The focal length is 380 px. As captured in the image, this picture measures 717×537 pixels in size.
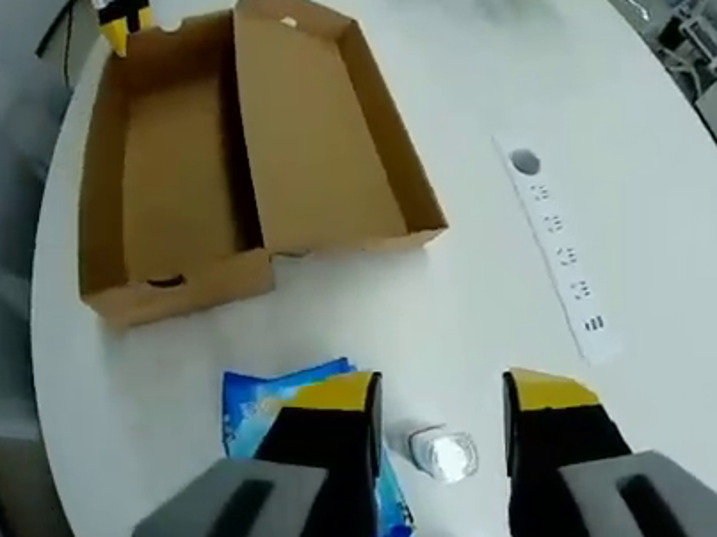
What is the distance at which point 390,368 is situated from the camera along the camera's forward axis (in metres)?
0.32

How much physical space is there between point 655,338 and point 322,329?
38.5 centimetres

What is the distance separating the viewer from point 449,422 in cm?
30.4

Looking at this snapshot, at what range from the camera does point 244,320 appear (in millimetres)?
317

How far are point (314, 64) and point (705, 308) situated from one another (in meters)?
0.62

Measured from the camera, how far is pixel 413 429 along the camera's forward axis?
30.0 cm

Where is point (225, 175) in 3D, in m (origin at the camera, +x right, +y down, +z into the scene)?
(-0.138, -0.088, 0.356)

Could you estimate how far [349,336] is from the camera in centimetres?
32.3

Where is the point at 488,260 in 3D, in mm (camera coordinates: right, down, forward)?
(130, -7, 361)

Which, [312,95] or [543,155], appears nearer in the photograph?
[312,95]

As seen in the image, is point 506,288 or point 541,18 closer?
point 506,288

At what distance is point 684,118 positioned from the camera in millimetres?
519

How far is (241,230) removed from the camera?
34.0 centimetres

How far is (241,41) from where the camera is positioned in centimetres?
31.3

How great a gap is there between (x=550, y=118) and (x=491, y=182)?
171mm

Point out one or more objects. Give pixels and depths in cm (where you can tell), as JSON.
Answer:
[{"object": "white power strip", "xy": [554, 267], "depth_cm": 36.5}, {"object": "small clear lidded cup", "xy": [443, 454]}, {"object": "box", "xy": [173, 180], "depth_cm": 34.8}]

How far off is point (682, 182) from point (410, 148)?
19.80 inches

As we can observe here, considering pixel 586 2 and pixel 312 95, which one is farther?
pixel 586 2
